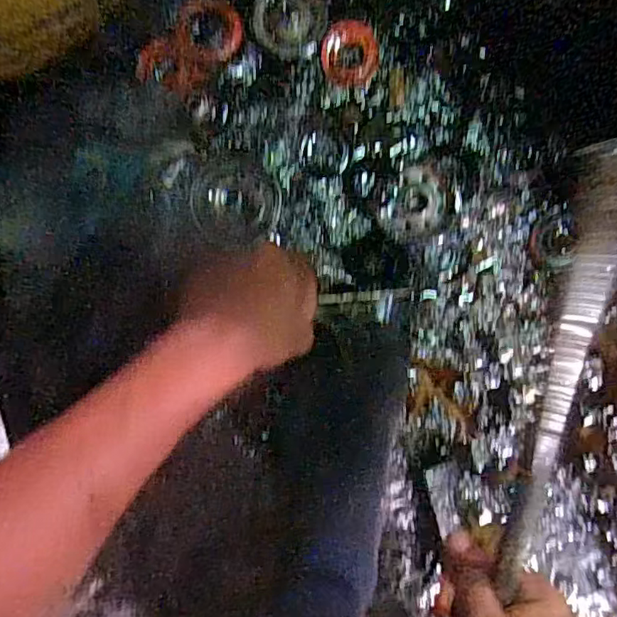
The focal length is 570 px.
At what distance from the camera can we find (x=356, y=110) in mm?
470

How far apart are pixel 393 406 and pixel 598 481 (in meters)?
0.229

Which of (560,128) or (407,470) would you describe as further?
(407,470)

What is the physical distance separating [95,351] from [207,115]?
8.28 inches

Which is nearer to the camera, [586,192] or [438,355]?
[586,192]

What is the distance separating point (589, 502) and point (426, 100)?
39.0cm

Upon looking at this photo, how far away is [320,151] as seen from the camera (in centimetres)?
47.4

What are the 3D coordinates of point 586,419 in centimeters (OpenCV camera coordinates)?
(25.1, 10.0, 51.5)

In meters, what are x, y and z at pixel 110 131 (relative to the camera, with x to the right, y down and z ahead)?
(-0.156, -0.139, 0.446)

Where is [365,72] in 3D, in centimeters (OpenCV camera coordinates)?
(4.7, -19.2, 46.4)

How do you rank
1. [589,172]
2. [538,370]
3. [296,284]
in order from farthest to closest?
[538,370], [589,172], [296,284]

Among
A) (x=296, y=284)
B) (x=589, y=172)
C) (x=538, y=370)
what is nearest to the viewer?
(x=296, y=284)

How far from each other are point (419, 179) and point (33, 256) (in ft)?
1.005

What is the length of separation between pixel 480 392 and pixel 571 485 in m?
0.125

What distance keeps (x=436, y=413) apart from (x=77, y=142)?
37.5 centimetres

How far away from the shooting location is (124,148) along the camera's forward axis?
1.479 ft

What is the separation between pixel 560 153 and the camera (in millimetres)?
459

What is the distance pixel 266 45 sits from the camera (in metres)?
0.464

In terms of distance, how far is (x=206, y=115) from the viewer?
468 millimetres

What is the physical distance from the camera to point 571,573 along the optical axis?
525 mm

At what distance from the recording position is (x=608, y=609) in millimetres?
529

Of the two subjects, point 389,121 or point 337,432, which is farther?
point 389,121

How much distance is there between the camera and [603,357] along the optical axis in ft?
1.652
